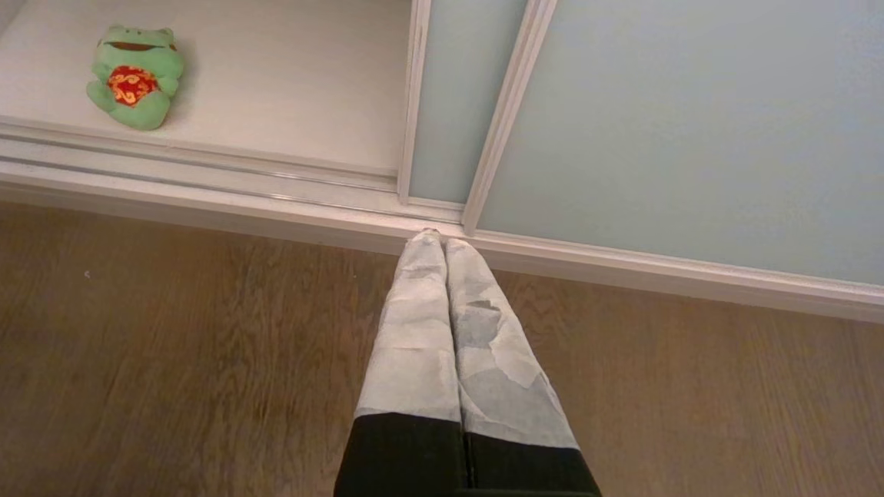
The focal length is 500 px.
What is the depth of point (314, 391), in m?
0.69
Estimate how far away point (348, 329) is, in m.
0.73
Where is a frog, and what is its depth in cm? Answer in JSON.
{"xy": [134, 75], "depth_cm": 72.7}
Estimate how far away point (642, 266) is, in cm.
72.5
